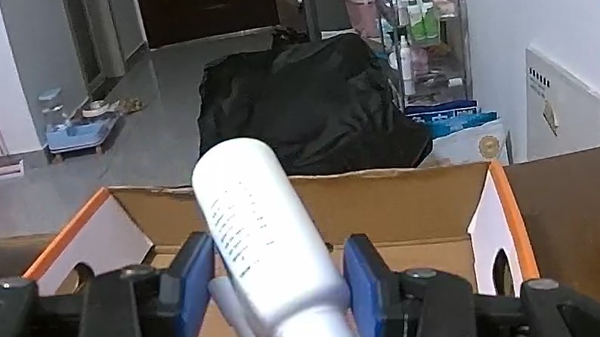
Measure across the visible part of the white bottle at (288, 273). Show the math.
Physical size ≈ 2.3 cm
Edge pixels: (241, 300), (329, 252)
Apparent size = √((329 - 241)² + (300 - 252)²) = 100 px
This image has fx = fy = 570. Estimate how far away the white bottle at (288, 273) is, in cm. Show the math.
Depth = focal length · physical size / apparent size = 570 · 2.3 / 100 = 13.1 cm
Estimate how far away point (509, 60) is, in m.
1.52
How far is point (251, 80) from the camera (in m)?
1.50
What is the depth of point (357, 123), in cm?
145.0
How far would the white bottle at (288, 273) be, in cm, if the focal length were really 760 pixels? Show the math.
Depth = focal length · physical size / apparent size = 760 · 2.3 / 100 = 17.5 cm
